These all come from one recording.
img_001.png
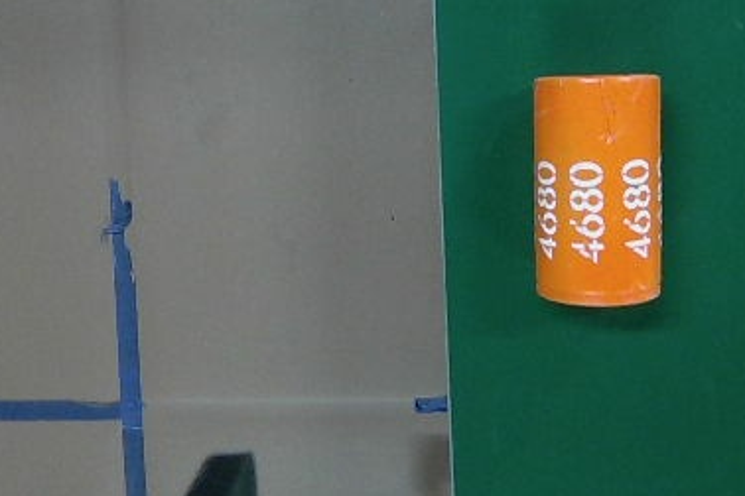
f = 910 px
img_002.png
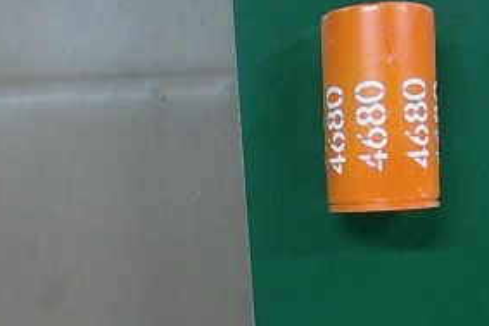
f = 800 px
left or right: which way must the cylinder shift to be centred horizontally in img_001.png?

left

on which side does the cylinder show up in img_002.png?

right

